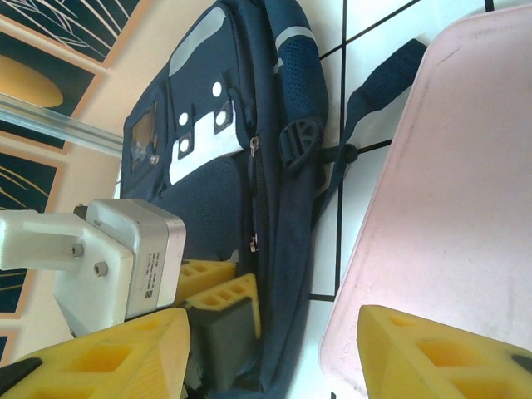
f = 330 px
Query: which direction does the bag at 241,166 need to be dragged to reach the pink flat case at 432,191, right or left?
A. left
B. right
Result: B. right
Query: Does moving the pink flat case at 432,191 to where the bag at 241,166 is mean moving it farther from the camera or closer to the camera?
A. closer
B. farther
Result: B. farther
